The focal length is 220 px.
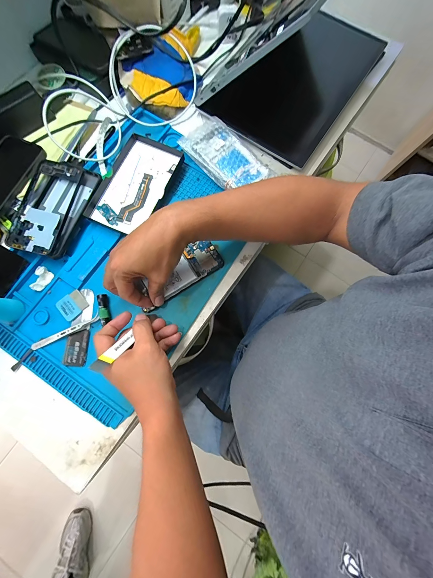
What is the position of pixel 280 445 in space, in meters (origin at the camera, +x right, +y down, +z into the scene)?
(0.070, 0.171, 0.242)

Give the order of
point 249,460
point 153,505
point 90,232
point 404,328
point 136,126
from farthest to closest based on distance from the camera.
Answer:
1. point 136,126
2. point 90,232
3. point 249,460
4. point 153,505
5. point 404,328

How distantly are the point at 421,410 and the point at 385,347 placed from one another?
61mm

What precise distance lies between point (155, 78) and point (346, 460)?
2.094 feet

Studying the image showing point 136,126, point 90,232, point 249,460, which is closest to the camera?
point 249,460

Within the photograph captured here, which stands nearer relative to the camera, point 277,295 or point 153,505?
point 153,505

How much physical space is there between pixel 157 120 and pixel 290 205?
34.4 cm

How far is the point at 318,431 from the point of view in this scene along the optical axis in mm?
218

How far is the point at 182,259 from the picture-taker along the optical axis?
1.225 feet

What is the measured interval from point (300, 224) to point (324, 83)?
26.63 inches

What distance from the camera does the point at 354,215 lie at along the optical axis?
0.893 ft

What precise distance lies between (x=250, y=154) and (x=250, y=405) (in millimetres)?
415

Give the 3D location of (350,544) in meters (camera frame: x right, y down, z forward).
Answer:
(0.093, 0.177, 0.154)

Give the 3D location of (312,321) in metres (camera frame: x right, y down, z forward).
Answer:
(0.147, 0.049, 0.339)

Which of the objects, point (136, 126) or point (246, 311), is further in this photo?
point (246, 311)

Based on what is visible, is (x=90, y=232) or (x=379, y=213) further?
(x=90, y=232)

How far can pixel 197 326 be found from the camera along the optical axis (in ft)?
1.194

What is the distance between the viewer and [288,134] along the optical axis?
82.4 cm

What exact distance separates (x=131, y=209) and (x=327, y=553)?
463mm

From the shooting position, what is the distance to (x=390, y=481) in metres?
0.149

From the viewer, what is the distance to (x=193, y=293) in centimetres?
36.7

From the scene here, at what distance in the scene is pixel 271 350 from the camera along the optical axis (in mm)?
343

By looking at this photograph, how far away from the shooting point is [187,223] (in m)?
0.267
